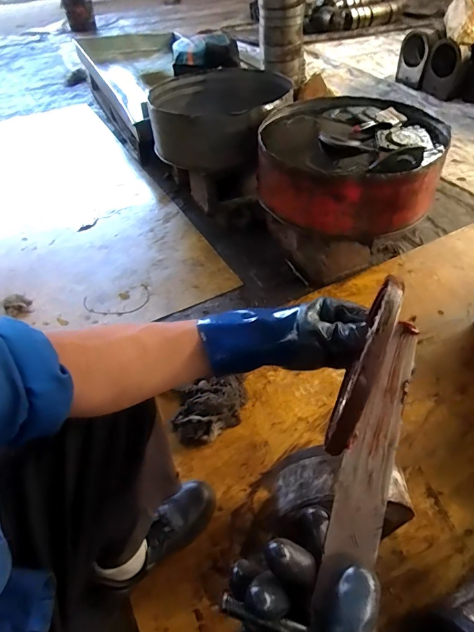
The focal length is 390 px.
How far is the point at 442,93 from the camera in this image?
2.08m

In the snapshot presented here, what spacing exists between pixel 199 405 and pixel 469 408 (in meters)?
0.65

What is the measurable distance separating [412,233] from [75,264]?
1169mm

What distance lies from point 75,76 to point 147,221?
1320 mm

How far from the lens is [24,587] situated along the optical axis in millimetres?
392

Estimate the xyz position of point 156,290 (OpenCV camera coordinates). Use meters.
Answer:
(-0.253, -0.082, 1.246)

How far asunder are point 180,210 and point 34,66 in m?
1.48

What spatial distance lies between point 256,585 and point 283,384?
778mm

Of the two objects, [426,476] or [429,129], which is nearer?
[426,476]

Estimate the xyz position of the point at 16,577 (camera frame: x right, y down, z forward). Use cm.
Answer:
(-22.1, 26.1, 39.5)

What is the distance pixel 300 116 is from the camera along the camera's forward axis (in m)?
1.28

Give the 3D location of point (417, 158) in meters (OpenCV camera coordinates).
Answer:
(0.473, -0.413, 1.037)

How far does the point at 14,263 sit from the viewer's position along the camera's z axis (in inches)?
51.56

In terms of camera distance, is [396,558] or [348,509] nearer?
[348,509]

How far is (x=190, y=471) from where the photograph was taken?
86.3cm

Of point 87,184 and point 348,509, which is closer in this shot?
point 348,509

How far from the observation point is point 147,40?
7.049 feet

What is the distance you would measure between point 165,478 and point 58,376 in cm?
39.4

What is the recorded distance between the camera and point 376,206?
0.99 m

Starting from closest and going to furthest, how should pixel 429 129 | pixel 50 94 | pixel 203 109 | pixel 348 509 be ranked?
pixel 348 509, pixel 429 129, pixel 203 109, pixel 50 94

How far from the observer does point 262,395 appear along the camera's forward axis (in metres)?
1.00

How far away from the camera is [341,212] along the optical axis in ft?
3.42

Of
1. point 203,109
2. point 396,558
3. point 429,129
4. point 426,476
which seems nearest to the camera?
point 396,558
